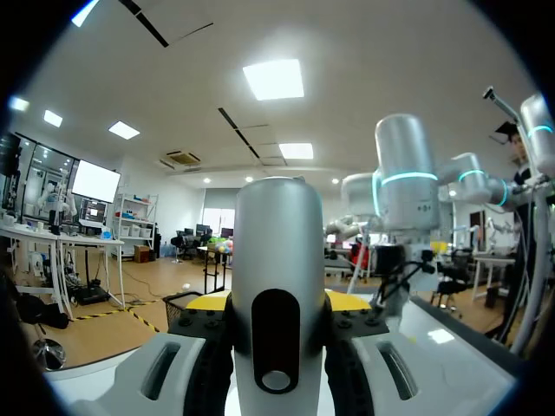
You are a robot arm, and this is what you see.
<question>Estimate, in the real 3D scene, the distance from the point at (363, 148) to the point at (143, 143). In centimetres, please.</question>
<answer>roughly 446.2 centimetres</answer>
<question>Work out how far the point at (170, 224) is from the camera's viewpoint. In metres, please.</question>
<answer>roughly 4.719 metres</answer>
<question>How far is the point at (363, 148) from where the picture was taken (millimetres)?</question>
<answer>roughly 2995 millimetres</answer>
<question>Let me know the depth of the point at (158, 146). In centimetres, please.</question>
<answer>roughly 308.8 centimetres</answer>
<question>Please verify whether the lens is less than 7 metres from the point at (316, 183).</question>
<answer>yes</answer>
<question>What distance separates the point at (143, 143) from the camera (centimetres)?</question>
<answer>roughly 286.6 centimetres</answer>
